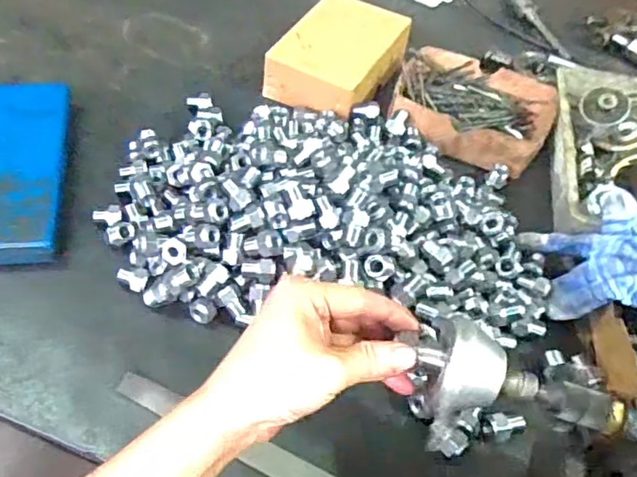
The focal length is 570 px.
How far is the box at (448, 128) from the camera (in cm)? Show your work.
Opposite edges: (395, 83), (549, 135)
Physical span ≈ 19.1 cm
Apparent span = √((549 - 395)² + (135 - 83)²) = 163 px
Distance from the camera = focal length × physical span / apparent span = 570 × 19.1 / 163 = 66.8 cm
